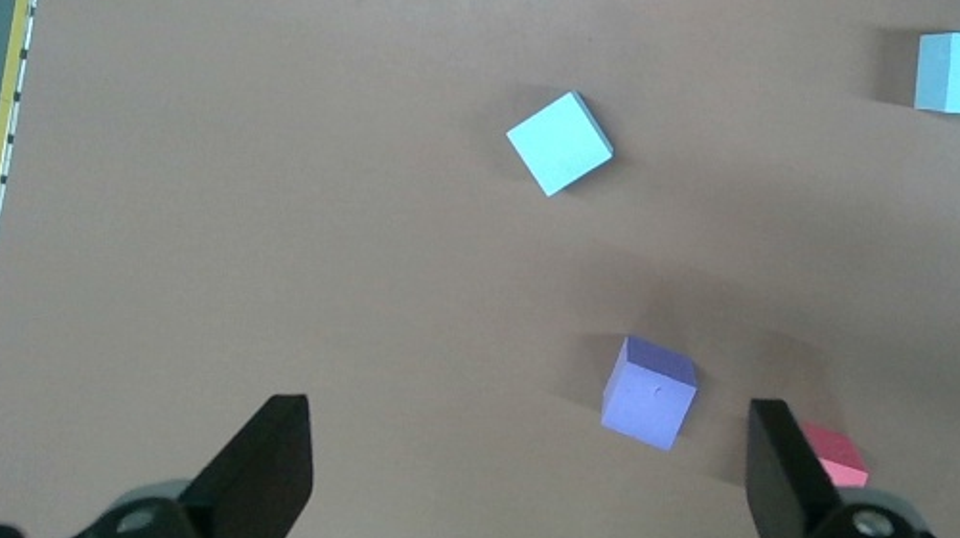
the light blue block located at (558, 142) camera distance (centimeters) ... 57.7
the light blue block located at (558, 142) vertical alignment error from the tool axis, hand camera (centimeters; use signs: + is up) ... +4.0
